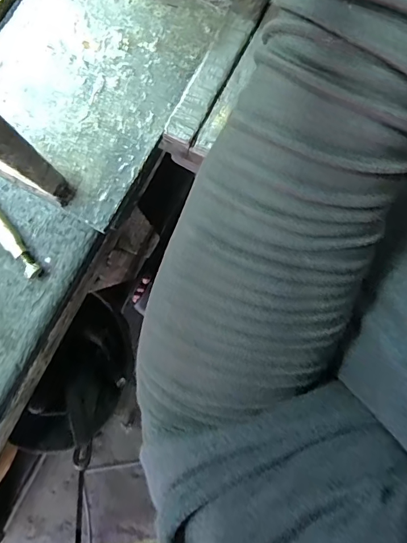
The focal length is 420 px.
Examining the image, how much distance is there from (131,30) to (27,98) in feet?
0.22

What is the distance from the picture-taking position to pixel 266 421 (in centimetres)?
17.8

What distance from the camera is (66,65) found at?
191 mm

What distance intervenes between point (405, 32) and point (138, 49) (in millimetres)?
135

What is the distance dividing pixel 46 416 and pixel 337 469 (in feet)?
2.72

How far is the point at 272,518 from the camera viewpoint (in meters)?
0.17

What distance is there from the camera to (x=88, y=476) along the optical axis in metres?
1.35

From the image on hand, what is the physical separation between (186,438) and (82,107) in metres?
0.15

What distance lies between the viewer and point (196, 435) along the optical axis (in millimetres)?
180

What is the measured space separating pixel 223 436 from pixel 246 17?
0.603 ft

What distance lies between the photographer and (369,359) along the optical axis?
189 millimetres

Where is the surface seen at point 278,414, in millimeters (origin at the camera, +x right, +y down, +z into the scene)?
(25, 46, 179)

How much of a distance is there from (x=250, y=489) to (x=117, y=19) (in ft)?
0.70

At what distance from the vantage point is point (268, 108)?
0.14 metres

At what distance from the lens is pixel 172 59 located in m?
0.20

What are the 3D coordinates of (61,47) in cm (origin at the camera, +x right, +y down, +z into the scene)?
(-7.6, -12.0, 18.9)

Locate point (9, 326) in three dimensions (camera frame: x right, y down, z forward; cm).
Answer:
(-21.1, 4.8, 45.7)

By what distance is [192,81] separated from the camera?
0.19 meters
